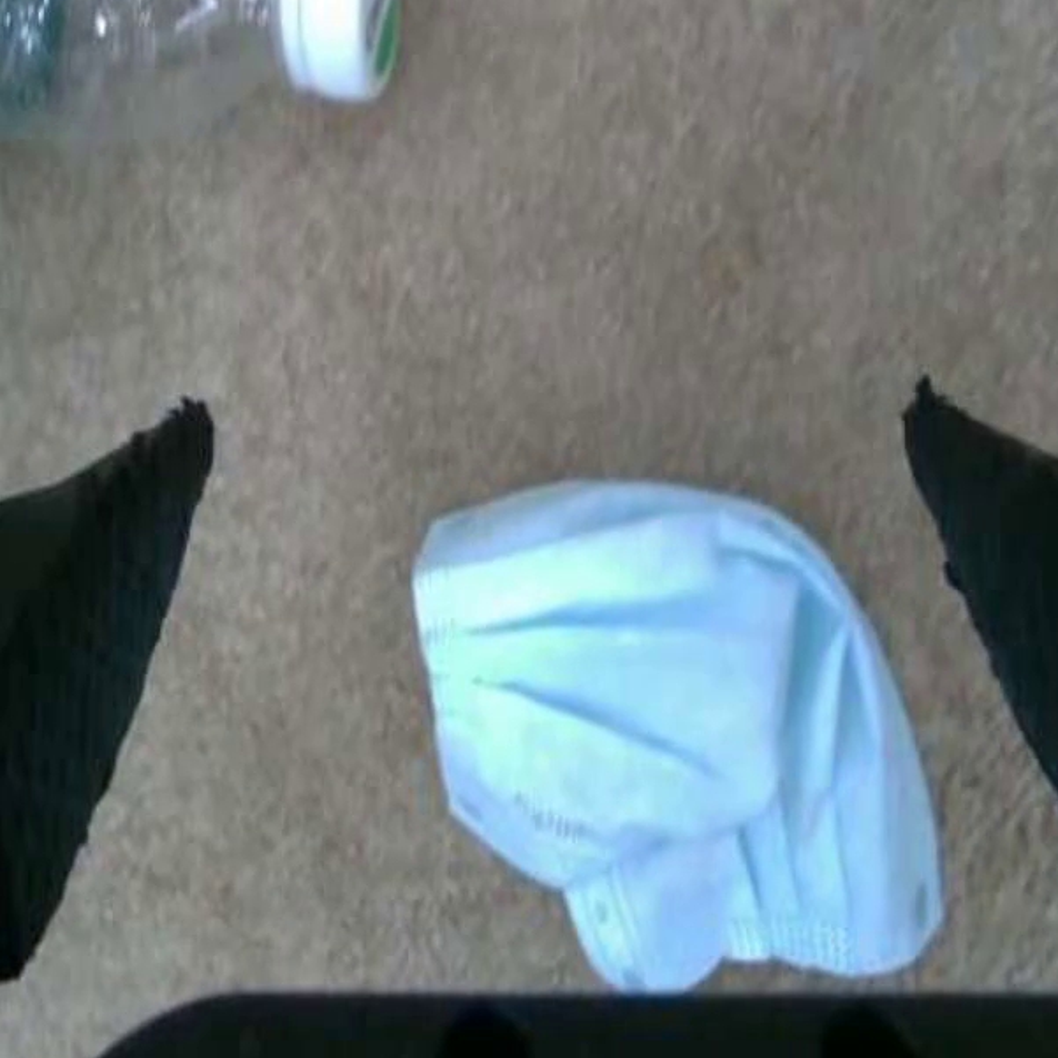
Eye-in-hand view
[INFO] the light blue face mask width (real): 0.105 m
[INFO] the light blue face mask distance from viewpoint: 0.184 m
